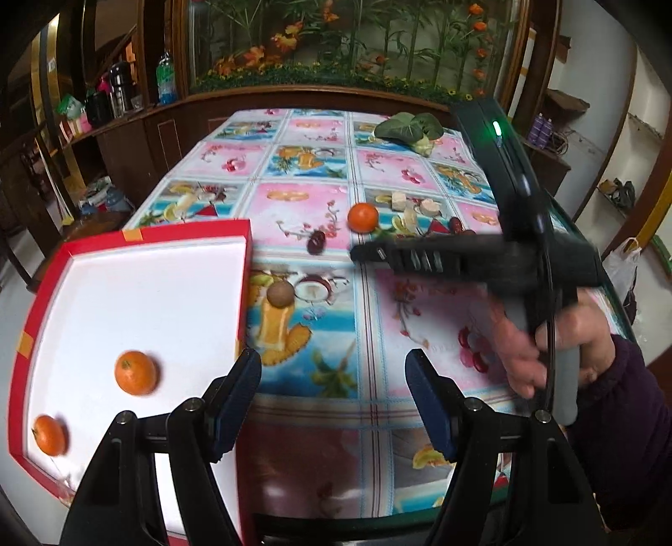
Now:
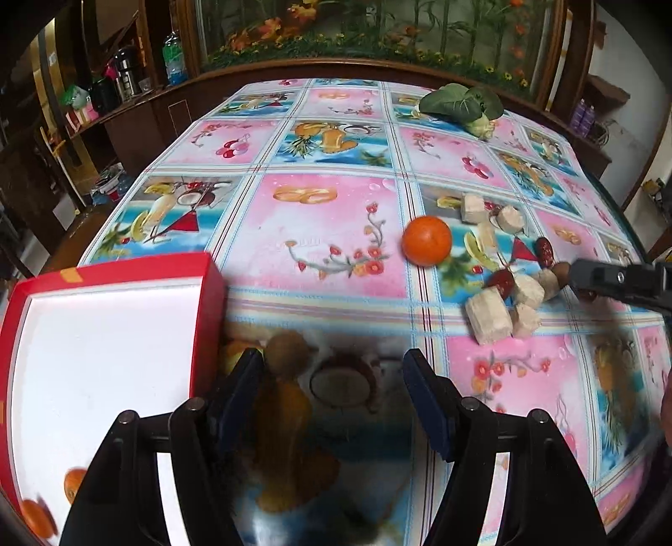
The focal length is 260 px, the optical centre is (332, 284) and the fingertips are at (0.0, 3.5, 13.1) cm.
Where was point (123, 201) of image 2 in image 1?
[153, 196]
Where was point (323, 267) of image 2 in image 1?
[299, 234]
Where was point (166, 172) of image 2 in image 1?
[185, 178]
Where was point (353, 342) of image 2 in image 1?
[318, 269]
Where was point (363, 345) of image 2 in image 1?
[323, 271]
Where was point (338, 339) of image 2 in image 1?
[309, 268]
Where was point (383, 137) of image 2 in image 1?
[343, 158]
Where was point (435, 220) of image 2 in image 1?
[366, 205]
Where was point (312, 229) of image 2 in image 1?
[292, 214]
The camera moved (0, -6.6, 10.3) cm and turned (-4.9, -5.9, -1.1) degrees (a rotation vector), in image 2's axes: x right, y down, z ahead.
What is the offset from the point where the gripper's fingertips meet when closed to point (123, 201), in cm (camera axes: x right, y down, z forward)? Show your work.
In image 1: (153, 196)
Lens distortion: too large to triangulate
Depth ≈ 20.1 cm
Right of the camera ≈ -22.6 cm
Down from the camera ≈ -9.0 cm
From the fingertips = (right, down, depth) - fingertips = (-22.6, -9.0, 20.1) - (0.0, 3.5, 13.1) = (-22.6, -12.5, 7.0) cm
Would the fingertips close on that exact spot? no
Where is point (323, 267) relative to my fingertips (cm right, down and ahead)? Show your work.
In image 1: (299, 234)
Lens distortion: small
With the camera's turn undone = (299, 234) rotated by (4.9, 5.9, 1.1) degrees = (327, 211)
Parallax in y = 211 - 267 = -56 px
Pixels from centre = 211 - 284 = -73 px
Depth = (focal length * move down - pixels from centre * move ahead) / parallax = (260 * (-6.6) - (-73) * 10.3) / (-56) = (-1716 - (-751.9)) / (-56) = -964.1 / (-56) = 17.2 cm
Right of the camera = (x - centre x) * depth / focal length = (323 - 332) * 17.2 / 260 = -0.6 cm
Down from the camera = (y - centre y) * depth / focal length = (267 - 284) * 17.2 / 260 = -1.1 cm
From the fingertips = (right, down, depth) - fingertips = (-0.6, -1.1, 17.2) - (0.0, 3.5, 13.1) = (-0.6, -4.6, 4.1) cm
Would the fingertips close on that exact spot? no
